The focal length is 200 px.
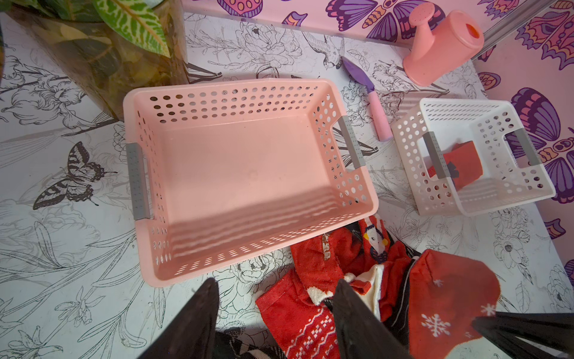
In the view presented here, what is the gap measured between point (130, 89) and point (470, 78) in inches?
33.88

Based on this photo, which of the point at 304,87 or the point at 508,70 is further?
the point at 508,70

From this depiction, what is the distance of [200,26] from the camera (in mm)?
388

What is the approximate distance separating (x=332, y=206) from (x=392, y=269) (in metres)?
0.12

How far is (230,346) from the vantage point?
9.85 inches

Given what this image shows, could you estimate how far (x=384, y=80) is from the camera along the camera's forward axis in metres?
0.49

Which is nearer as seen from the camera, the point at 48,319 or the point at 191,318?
the point at 191,318

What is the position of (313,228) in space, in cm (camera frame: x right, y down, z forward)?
(4.9, 6.8, 27.7)

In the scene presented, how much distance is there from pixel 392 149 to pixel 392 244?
7.64 inches

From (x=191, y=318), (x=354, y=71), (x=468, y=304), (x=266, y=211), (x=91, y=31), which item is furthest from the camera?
(x=354, y=71)

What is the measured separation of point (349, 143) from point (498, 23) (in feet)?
2.25

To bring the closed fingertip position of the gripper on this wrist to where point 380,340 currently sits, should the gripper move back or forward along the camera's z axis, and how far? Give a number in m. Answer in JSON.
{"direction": "back", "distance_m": 0.036}

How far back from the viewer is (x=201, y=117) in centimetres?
31.2

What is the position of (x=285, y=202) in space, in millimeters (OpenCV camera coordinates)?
(12, 40, 330)

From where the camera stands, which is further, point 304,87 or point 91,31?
point 304,87

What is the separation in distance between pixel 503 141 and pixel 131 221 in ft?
2.52

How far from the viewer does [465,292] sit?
21.0 cm

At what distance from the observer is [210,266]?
209mm

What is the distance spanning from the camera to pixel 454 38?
16.47 inches

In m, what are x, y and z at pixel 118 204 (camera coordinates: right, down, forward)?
(-0.213, 0.036, 0.271)

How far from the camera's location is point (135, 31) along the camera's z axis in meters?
0.13

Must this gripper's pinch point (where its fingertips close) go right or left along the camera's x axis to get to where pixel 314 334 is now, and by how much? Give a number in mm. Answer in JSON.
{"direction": "right", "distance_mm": 48}

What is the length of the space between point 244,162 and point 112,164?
184 mm

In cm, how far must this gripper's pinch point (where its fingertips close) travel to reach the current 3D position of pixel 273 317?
20.4

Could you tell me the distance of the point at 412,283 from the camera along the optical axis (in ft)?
0.78

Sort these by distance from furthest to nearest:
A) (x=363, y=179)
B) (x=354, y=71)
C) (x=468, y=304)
(x=354, y=71), (x=363, y=179), (x=468, y=304)

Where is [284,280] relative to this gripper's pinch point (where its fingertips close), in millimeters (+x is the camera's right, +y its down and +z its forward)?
(10, 87, 188)
